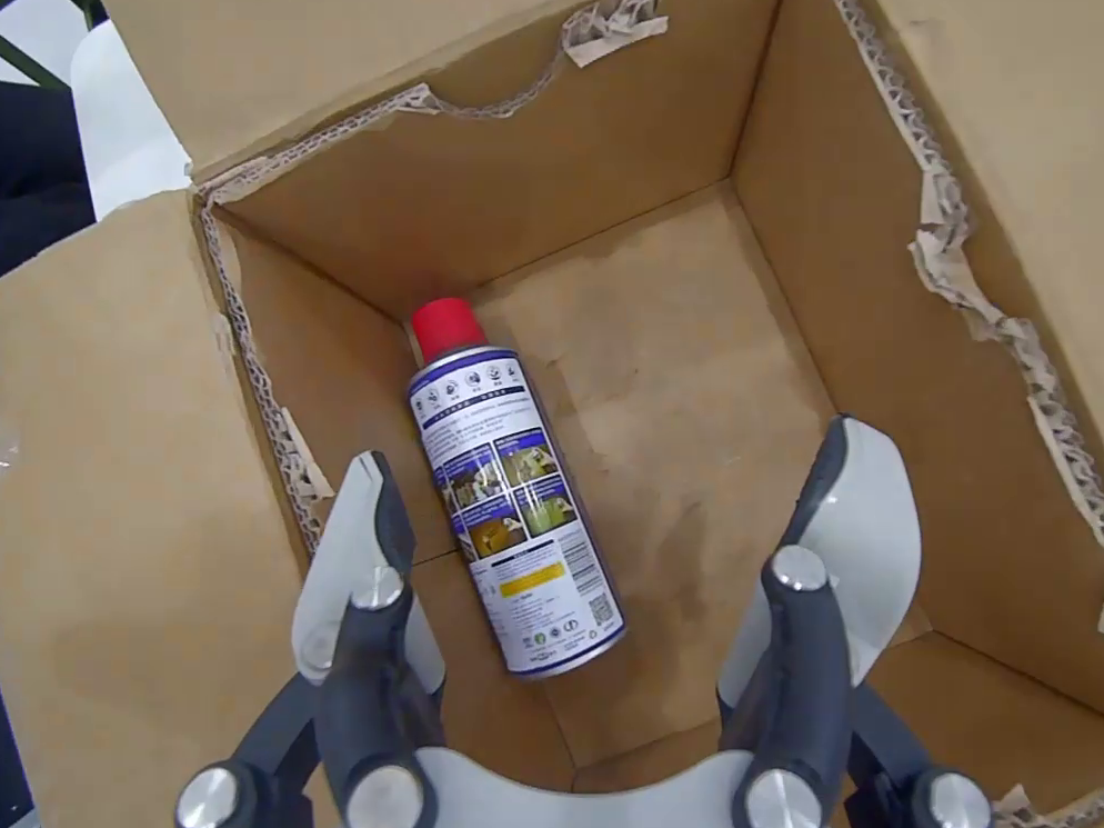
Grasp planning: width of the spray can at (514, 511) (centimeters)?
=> 6.0
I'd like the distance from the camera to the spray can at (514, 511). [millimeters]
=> 247
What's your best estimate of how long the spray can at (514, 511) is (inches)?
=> 7.6
